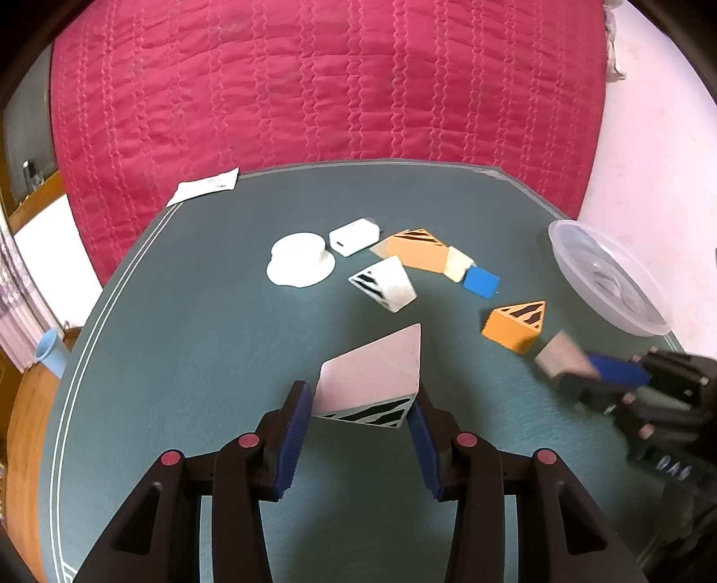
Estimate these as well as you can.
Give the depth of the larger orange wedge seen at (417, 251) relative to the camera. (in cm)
25.2
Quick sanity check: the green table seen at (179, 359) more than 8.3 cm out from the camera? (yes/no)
Yes
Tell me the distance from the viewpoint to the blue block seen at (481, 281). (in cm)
23.1
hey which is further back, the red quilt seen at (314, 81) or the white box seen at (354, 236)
red quilt
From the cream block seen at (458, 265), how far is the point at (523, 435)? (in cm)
16.4
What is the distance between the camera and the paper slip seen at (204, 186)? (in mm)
443
